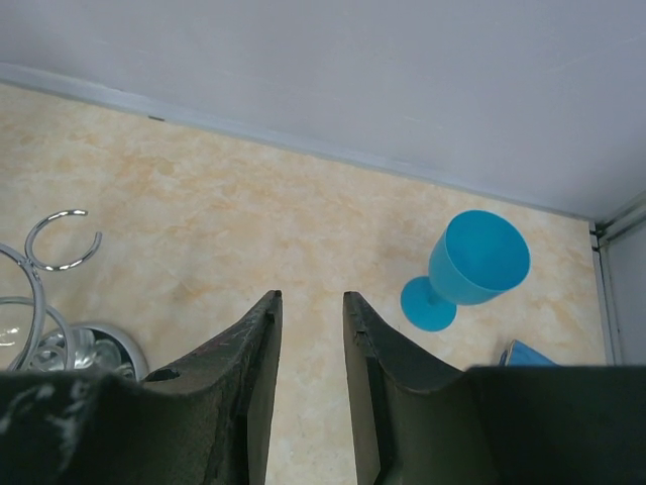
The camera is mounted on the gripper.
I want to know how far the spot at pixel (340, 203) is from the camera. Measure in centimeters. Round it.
57
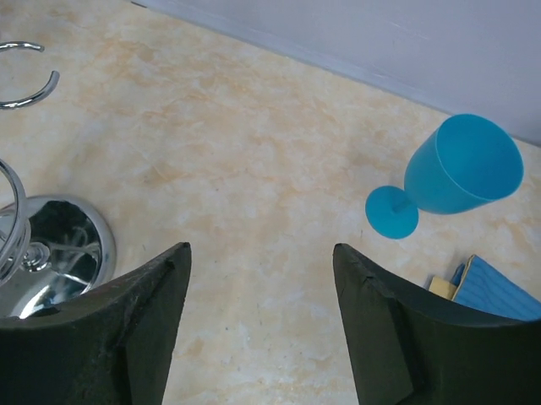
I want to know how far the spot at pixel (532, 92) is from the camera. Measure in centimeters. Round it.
46
